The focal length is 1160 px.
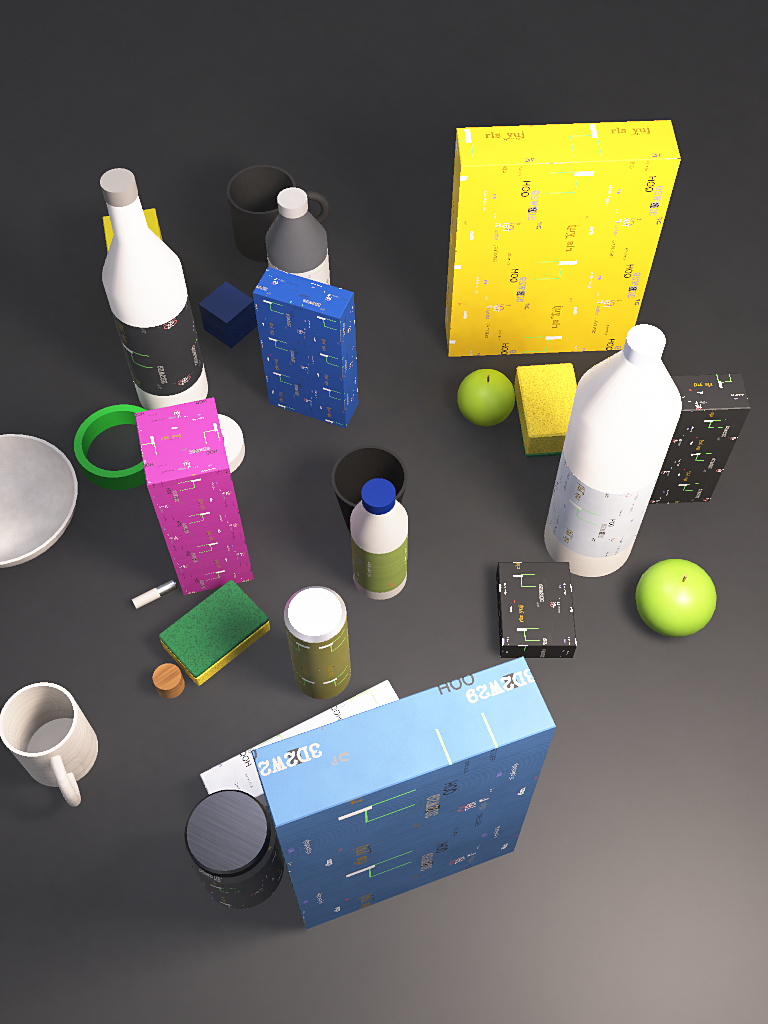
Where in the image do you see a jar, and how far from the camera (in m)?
[234,848], 0.892 m

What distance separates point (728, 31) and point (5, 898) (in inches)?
54.83

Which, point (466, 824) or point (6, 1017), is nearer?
point (466, 824)

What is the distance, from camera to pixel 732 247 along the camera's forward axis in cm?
136.8

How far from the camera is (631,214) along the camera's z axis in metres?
1.11

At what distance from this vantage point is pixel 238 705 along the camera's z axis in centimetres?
107.4

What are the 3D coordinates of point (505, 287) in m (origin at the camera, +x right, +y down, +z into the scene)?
(0.125, -0.231, 1.192)

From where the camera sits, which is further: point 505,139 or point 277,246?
point 277,246

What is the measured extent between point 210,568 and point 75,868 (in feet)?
0.96

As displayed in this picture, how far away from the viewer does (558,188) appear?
3.539 ft

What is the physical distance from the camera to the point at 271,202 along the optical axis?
1380 mm

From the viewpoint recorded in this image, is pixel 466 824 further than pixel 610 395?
No

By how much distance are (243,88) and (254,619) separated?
787 mm

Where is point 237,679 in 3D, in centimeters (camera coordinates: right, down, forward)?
(-13.8, 15.8, 108.8)

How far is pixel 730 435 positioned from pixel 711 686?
23.6 centimetres

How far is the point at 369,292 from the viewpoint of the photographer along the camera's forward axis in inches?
52.56

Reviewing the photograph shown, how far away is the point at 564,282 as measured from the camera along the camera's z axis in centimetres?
119.0

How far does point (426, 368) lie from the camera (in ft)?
4.19
